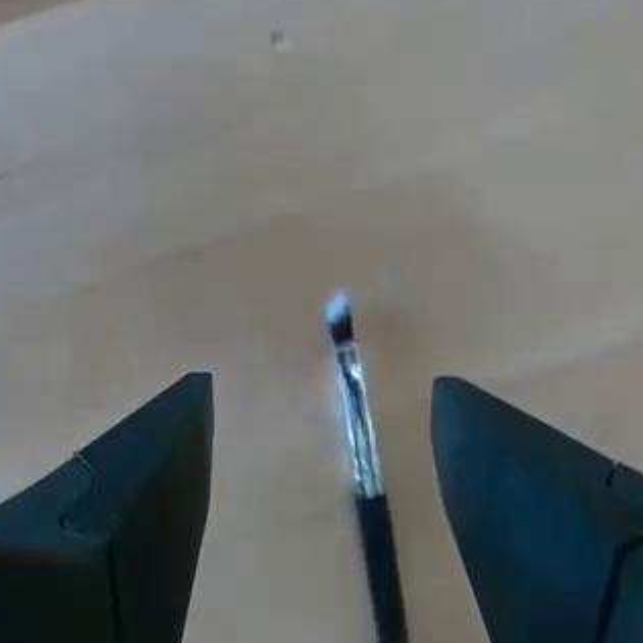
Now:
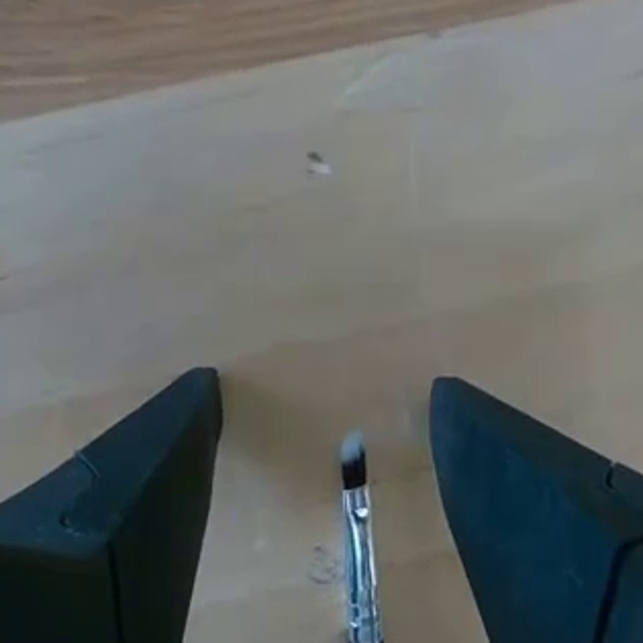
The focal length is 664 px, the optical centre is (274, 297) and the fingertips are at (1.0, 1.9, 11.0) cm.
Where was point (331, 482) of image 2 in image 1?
[322, 342]
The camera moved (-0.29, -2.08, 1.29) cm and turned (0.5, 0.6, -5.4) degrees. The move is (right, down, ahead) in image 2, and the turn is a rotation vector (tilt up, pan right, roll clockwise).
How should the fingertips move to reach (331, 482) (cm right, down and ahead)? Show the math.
Same point in image 1: (322, 342)
Lens distortion: small
Corrected for the turn = (322, 342) rotated by (-0.5, -0.6, 5.4) degrees = (310, 352)
Parallax in y = 352 - 482 = -130 px
Pixels from centre = 352 - 297 = 55 px
Depth = (focal length * move down - pixels from centre * move ahead) / parallax = (664 * (-2.08) - 55 * 1.29) / (-130) = (-1381.12 - 70.95) / (-130) = -1452.07 / (-130) = 11.2 cm
Right of the camera = (x - centre x) * depth / focal length = (331 - 274) * 11.2 / 664 = 1.0 cm
Down from the camera = (y - centre y) * depth / focal length = (482 - 297) * 11.2 / 664 = 3.1 cm
Offset = (right, down, depth) - fingertips = (1.0, 3.1, 11.2) - (1.0, 1.9, 11.0) = (0.0, 1.2, 0.2) cm
Between the fingers? maybe
